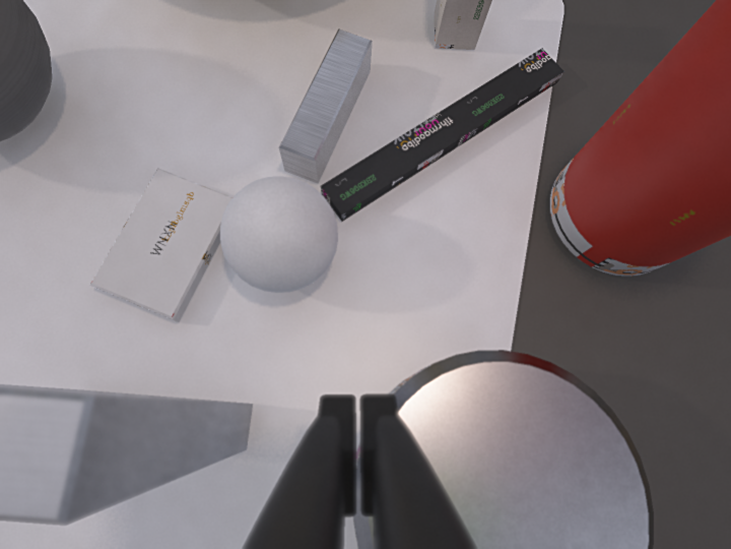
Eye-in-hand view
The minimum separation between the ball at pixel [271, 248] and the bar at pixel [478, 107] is 0.8 cm.
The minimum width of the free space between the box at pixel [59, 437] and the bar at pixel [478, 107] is 7.5 cm.
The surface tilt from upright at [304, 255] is 40°.
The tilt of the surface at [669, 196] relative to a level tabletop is 90°.
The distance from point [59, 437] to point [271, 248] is 9.0 cm.
